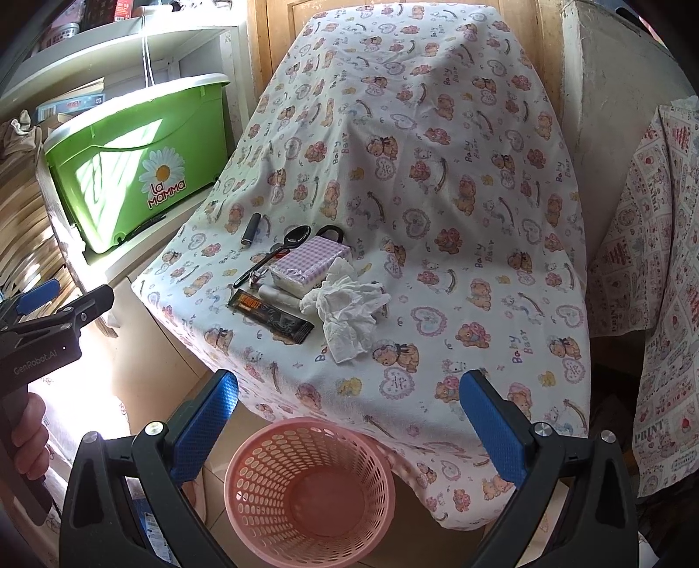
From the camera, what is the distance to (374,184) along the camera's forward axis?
30.0 centimetres

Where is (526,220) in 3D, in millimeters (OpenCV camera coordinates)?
(232, -97, 287)

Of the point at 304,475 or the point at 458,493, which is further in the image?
the point at 304,475

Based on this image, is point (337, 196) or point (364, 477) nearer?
point (337, 196)

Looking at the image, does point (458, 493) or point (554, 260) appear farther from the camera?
point (554, 260)

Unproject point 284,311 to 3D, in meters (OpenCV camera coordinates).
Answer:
(-0.060, 0.016, 0.245)

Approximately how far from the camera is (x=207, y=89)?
1.303 ft

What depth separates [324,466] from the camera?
48.0 centimetres

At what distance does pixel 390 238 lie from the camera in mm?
307

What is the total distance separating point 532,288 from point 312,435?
1.283 ft

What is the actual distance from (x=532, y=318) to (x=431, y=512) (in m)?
0.276

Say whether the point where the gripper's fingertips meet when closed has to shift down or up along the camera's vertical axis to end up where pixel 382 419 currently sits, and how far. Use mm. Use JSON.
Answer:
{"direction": "down", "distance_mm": 52}

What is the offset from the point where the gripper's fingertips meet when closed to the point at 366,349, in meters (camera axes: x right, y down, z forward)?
(0.012, 0.007, 0.081)

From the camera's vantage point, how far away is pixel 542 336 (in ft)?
0.675

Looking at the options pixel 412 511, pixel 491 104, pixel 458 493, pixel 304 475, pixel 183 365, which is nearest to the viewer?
pixel 458 493

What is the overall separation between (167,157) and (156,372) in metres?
0.464

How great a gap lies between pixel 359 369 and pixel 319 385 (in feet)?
0.108

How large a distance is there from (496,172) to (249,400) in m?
0.561

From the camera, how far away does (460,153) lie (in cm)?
26.6

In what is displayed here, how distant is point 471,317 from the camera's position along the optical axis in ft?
0.761

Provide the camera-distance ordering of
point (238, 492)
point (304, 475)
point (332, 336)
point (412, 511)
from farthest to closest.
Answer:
point (304, 475) → point (412, 511) → point (238, 492) → point (332, 336)

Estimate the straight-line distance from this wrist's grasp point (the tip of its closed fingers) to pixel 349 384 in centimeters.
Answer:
6.8

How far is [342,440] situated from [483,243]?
35.3 cm

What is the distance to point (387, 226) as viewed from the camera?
31.2 cm

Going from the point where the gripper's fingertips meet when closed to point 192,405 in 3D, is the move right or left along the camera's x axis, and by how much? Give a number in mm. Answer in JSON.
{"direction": "left", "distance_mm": 57}

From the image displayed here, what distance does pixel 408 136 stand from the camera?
0.263m

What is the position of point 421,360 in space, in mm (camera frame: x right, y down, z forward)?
(57, 52, 204)
